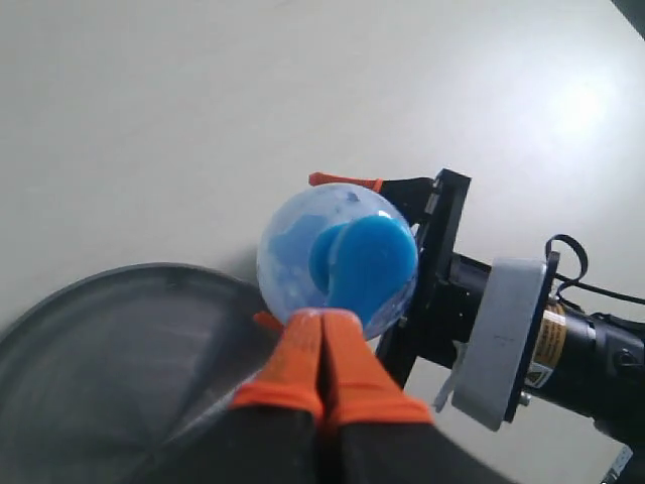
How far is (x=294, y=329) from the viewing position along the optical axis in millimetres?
105

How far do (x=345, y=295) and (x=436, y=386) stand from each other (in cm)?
29.7

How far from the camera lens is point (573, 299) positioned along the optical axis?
0.51m

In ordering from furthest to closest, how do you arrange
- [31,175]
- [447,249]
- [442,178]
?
[31,175], [442,178], [447,249]

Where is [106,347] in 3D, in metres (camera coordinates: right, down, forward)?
(-0.157, 0.093, 0.365)

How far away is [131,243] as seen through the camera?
0.40 m

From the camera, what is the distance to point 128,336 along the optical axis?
0.37 metres

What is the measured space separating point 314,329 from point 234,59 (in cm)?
43.3

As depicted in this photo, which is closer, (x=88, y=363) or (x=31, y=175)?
(x=88, y=363)

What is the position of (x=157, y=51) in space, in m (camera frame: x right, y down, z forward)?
(-0.152, -0.157, 0.467)

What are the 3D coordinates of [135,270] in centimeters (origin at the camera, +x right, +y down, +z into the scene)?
(-14.0, 3.9, 37.8)

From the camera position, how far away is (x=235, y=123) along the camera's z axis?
466mm

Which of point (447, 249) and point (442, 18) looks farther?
point (442, 18)

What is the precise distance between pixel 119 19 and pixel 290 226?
32.7cm

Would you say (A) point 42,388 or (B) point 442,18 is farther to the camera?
(B) point 442,18

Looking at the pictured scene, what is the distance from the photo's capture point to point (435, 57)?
22.64 inches

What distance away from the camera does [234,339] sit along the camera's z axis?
39.5 cm

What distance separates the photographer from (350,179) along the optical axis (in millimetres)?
325

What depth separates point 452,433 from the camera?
427mm

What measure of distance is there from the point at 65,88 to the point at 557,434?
0.53 metres

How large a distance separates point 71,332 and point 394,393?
341 millimetres

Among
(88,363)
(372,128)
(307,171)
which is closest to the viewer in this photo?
(88,363)
